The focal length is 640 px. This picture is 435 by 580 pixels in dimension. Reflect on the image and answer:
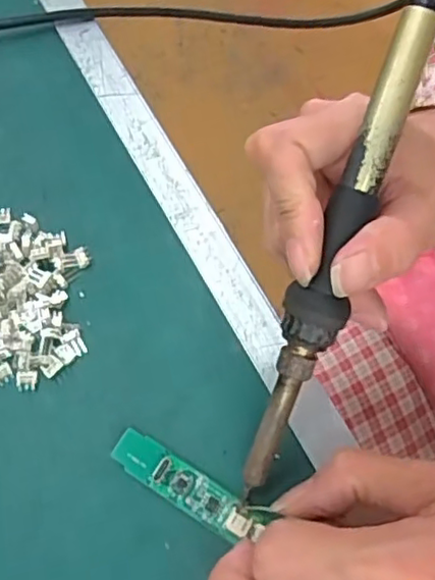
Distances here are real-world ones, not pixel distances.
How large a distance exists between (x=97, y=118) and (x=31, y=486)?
159mm

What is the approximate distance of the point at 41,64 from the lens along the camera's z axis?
30.5cm

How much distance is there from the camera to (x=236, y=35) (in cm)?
132.6

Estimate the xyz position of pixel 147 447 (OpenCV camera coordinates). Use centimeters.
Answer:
(-2.6, 5.8, 24.4)

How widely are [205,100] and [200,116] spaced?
3.9cm

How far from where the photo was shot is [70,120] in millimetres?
296

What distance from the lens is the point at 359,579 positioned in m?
0.18

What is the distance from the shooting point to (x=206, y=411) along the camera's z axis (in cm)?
25.5

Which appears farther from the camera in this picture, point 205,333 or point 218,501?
point 205,333

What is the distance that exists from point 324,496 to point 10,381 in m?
0.12

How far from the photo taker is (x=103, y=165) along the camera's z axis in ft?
0.94

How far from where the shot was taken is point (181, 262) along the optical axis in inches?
10.71

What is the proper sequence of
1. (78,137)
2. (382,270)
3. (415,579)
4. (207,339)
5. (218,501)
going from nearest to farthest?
(415,579), (382,270), (218,501), (207,339), (78,137)

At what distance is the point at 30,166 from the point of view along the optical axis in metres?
0.29

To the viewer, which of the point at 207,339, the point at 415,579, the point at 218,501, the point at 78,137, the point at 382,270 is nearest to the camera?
the point at 415,579

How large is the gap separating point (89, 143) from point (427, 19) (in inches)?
6.25

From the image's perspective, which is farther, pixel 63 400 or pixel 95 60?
pixel 95 60

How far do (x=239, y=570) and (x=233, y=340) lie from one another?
85mm

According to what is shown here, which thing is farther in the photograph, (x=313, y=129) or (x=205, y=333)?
(x=205, y=333)

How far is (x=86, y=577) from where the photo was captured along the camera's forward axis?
236mm

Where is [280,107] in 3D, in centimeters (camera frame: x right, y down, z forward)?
(12.6, -36.4, 125.7)

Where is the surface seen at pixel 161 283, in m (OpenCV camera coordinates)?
(-0.023, -0.003, 0.269)

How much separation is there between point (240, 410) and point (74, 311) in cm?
7.8
